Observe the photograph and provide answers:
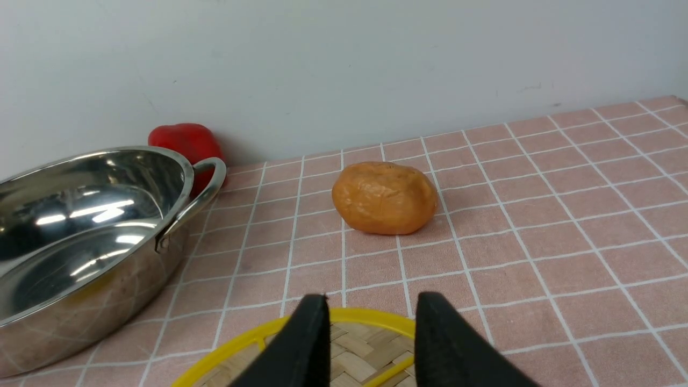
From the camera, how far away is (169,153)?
0.416 m

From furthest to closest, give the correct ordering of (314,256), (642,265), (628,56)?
(628,56)
(314,256)
(642,265)

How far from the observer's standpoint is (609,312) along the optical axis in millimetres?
282

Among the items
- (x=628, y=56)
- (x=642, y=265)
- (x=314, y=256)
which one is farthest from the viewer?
(x=628, y=56)

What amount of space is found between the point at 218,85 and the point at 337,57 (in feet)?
0.420

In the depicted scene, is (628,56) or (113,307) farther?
(628,56)

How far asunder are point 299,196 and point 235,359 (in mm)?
191

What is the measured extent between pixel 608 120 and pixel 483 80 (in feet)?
0.400

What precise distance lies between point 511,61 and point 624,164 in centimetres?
15.2

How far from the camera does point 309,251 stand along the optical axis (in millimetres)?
388

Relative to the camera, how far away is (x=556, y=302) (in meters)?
0.297

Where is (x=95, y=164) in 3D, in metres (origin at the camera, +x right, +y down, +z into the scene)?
(-0.232, -0.031, 0.456)

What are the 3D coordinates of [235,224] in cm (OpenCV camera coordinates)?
(-10.0, 2.4, 44.6)

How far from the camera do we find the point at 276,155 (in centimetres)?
55.5

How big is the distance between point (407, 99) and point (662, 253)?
279 millimetres

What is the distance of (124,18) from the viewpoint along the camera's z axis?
1.546 feet

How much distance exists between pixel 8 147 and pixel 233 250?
0.342 m

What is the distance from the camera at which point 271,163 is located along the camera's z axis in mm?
534

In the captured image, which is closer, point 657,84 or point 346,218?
point 346,218

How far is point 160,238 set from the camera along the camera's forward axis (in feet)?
1.091

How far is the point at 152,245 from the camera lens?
331mm

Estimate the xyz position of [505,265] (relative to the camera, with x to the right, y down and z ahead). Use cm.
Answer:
(10.9, 4.6, 33.2)

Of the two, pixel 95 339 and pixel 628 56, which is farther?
pixel 628 56
